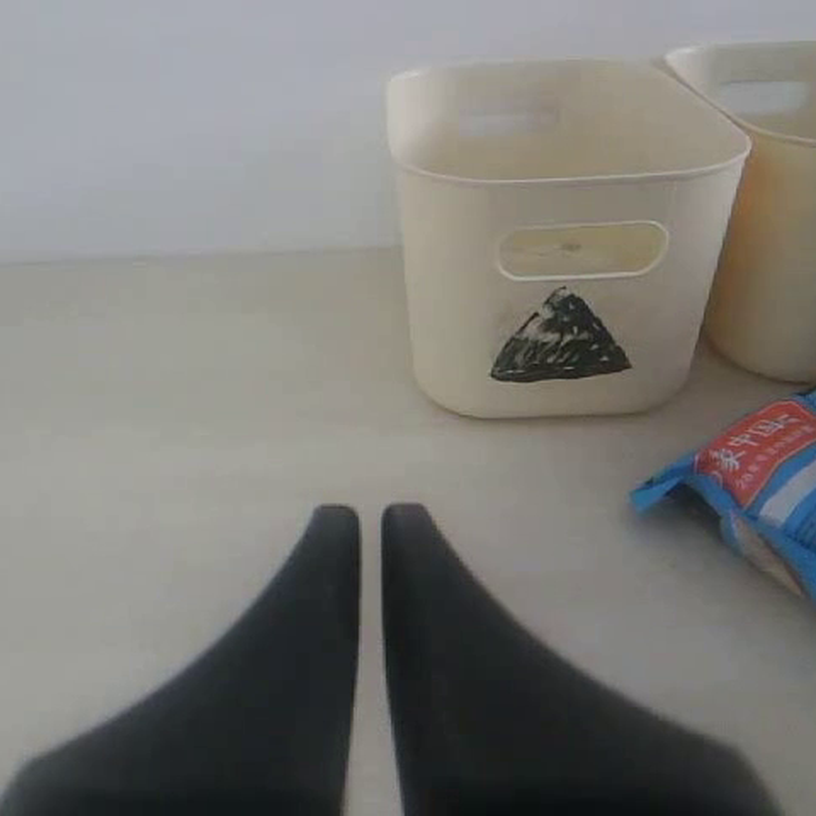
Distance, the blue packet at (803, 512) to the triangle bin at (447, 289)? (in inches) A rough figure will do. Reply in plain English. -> The distance from the blue packet at (803, 512) to the triangle bin at (447, 289) is 7 in.
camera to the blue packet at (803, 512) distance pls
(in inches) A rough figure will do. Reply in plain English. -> From the lens, the blue packet at (803, 512) is about 12 in away.
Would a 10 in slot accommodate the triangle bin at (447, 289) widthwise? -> Yes
